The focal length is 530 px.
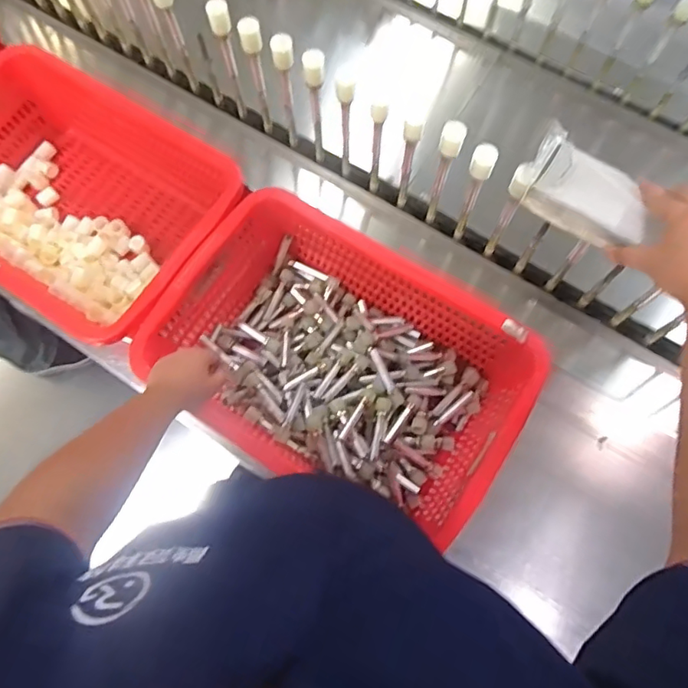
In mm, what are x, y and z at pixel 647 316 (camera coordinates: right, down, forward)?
(411, -38, 722)

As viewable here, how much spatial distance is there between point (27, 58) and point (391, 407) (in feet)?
2.863

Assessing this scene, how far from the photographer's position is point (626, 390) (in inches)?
33.05

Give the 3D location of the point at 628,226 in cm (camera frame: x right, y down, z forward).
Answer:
(28.6, -11.8, 53.6)

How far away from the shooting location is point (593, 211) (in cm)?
54.4

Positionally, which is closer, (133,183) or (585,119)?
(585,119)

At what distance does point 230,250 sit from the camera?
818 millimetres

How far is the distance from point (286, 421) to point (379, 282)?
259 mm

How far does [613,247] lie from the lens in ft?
1.789

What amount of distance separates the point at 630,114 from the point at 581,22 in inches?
6.78

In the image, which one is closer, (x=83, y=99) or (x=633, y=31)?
(x=633, y=31)

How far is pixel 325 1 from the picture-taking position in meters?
0.953

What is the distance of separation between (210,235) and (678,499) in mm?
659

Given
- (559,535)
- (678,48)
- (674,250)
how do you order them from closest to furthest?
(674,250)
(678,48)
(559,535)

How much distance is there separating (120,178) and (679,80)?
3.066 ft

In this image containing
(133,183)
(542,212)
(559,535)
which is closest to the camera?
(542,212)

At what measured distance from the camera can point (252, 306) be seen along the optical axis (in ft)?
2.967

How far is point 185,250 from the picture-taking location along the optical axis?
79.0 centimetres

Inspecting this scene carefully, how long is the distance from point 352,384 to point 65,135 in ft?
2.426

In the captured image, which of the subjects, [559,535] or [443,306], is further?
[559,535]

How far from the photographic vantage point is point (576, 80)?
2.831 ft

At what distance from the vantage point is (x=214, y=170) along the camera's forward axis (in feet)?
3.187

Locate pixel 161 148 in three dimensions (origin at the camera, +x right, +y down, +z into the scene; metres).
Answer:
(-0.340, -0.364, 0.993)
